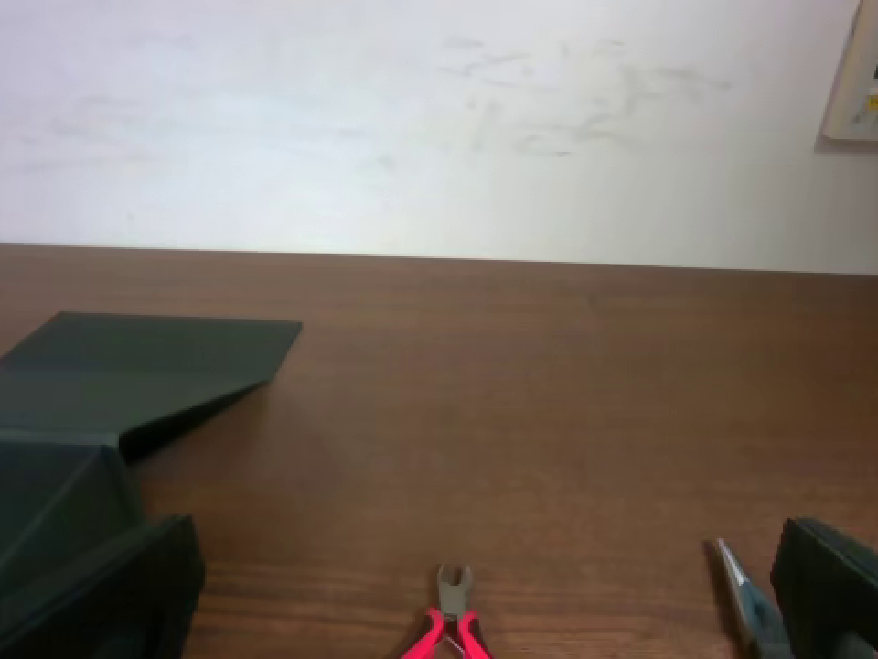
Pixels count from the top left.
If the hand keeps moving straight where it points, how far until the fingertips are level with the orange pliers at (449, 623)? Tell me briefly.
Approximately 109 mm.
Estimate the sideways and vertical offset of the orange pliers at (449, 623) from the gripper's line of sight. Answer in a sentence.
Move the gripper 17 mm to the left and 153 mm down.
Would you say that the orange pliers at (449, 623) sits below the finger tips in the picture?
Yes.
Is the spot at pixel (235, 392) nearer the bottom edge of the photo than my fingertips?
No.
